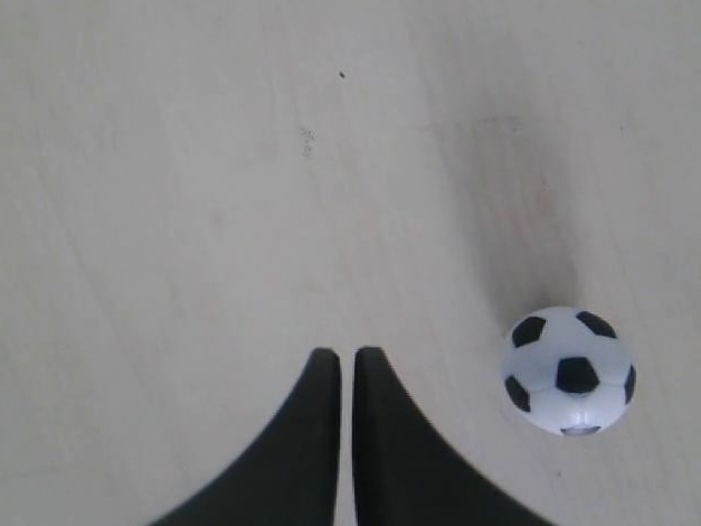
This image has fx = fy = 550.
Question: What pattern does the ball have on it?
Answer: It is white with black patches, like a soccer ball.

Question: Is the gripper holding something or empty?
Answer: The gripper is empty.

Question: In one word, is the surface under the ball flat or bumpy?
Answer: Flat

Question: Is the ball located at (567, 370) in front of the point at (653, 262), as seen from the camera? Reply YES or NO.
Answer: YES

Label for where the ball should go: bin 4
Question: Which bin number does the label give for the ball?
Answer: Bin 4

